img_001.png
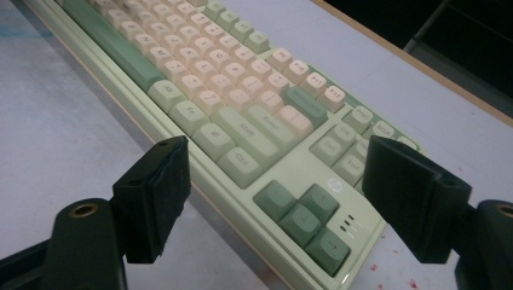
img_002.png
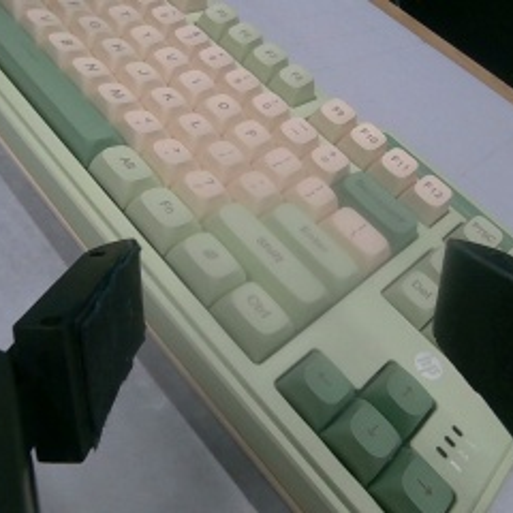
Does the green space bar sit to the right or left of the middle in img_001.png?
left
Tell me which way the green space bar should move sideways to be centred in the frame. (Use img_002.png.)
right
